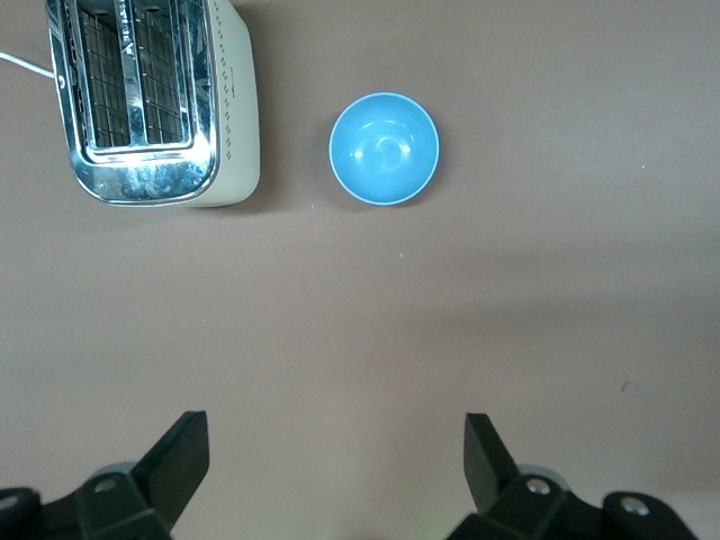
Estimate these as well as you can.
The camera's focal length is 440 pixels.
Camera distance of the spot at pixel x=333, y=242?
approx. 0.606 m

What is the depth value of the spot at pixel x=154, y=232?
approx. 0.610 m

How far into the scene is the spot at pixel x=326, y=410, counting from the camera?
approx. 0.640 m

